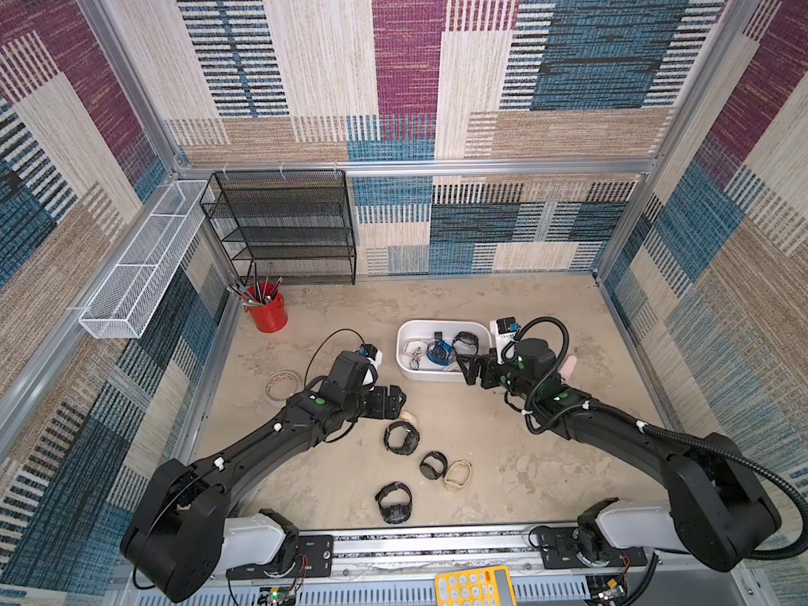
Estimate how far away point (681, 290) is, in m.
0.915
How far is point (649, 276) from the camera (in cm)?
103.6
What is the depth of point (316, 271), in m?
1.255
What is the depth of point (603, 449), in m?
0.576
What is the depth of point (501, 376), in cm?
76.9
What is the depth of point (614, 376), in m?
1.006
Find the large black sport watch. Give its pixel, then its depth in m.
(411, 443), 0.856 m
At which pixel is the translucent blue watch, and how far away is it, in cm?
(442, 353), 103.7 cm
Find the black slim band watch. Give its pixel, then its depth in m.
(434, 465), 0.864 m
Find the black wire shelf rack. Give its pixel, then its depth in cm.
(311, 236), 115.1 cm
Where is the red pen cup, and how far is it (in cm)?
(268, 310), 106.1 cm
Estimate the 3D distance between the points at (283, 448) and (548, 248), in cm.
99.4
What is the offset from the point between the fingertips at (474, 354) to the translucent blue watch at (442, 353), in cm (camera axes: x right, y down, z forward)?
-5.7, 1.2, 15.6
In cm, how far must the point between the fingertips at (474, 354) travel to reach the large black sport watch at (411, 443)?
24.4
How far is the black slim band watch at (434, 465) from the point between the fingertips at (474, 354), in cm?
26.5
